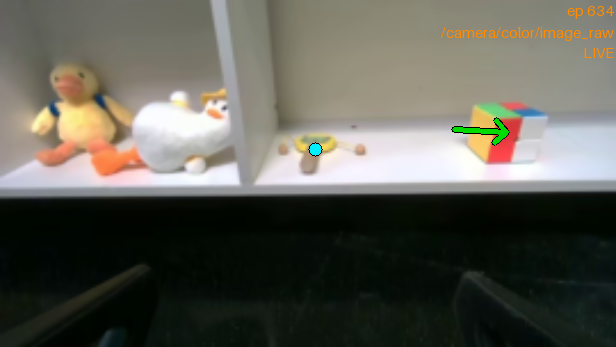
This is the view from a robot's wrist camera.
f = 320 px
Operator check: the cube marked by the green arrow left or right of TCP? right
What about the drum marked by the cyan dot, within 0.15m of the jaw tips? no
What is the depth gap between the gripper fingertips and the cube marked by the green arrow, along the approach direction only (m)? approx. 0.225m
